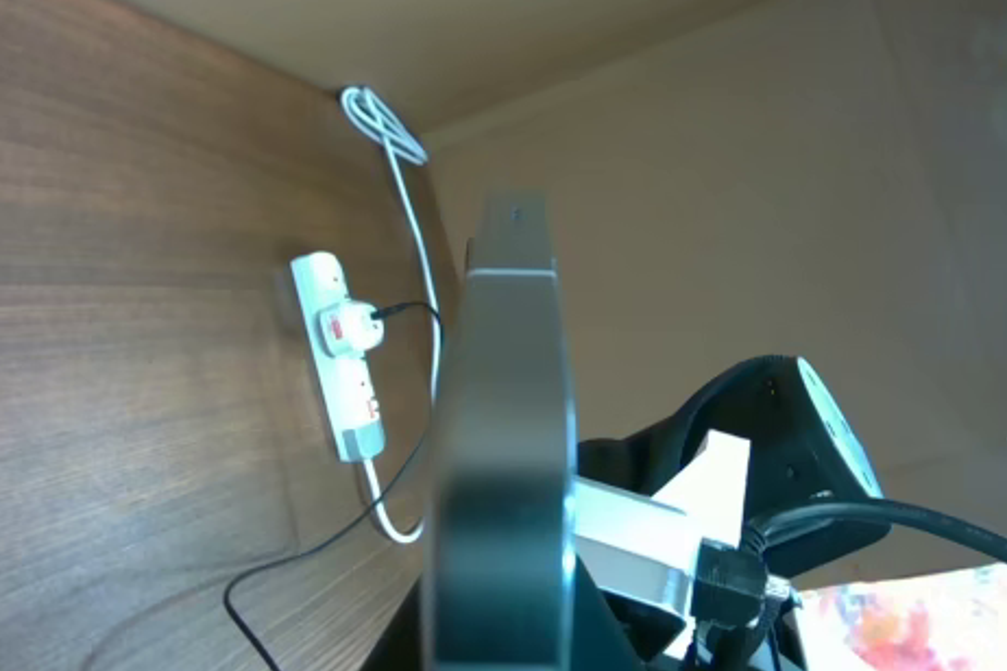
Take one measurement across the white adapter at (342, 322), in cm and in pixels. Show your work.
Actual size ≈ 20.1 cm
Edge pixels: (325, 252), (376, 453)
Size in pixels = sqrt((376 - 325)^2 + (453 - 252)^2) = 207 px
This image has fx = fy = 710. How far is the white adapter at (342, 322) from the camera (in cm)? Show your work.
Depth = focal length * actual size / size in pixels = 710 * 20.1 / 207 = 68.9 cm
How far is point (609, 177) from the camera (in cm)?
97.4
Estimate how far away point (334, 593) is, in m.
0.606
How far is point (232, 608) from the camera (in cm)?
49.9
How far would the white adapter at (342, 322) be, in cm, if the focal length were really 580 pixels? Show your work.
Depth = focal length * actual size / size in pixels = 580 * 20.1 / 207 = 56.3 cm
